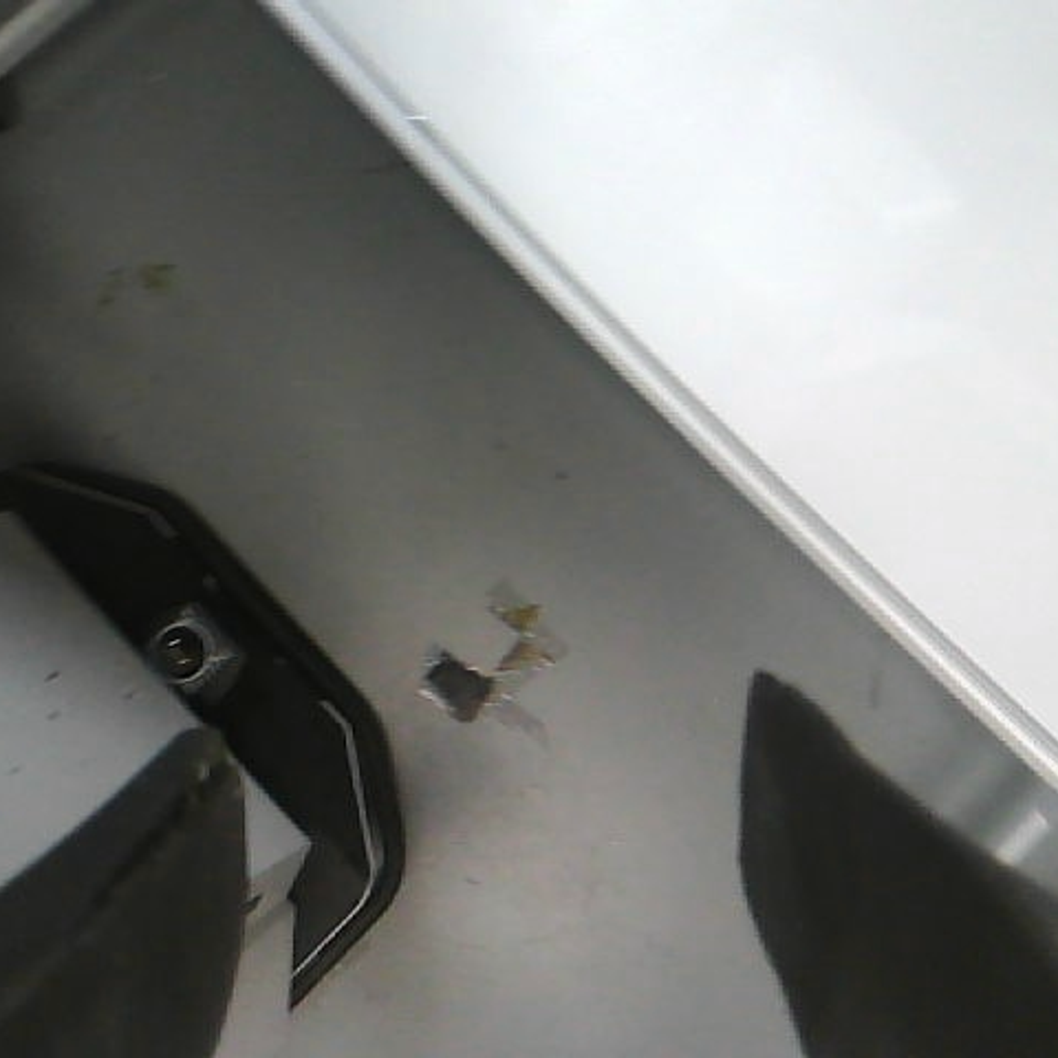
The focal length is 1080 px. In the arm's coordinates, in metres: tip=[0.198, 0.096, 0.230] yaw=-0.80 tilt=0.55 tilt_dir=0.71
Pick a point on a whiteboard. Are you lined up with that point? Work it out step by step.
Whiteboard: at (838, 199)
Going straight down, the gripper lands at: (469, 721)
Error right in the picture ≈ 0.112 m
Error up in the picture ≈ 0.161 m
Picture right, in the arm's axes = (cos(yaw), sin(yaw)) = (cos(-0.80), sin(-0.80)) = (0.697, -0.717)
Picture up, in the arm's axes = (-sin(yaw), cos(yaw)) = (0.717, 0.697)
Move = error right × picture right + error up × picture up = 0.112 × (0.697, -0.717) + 0.161 × (0.717, 0.697) = (0.194, 0.032) m
Target = tip + move = (0.198, 0.096) + (0.194, 0.032) = (0.392, 0.128) m
Distance to move = √(0.194² + 0.032²) = 0.197 m
Lined up (within 0.02 m)? 0.197 ≥ 0.02, so no
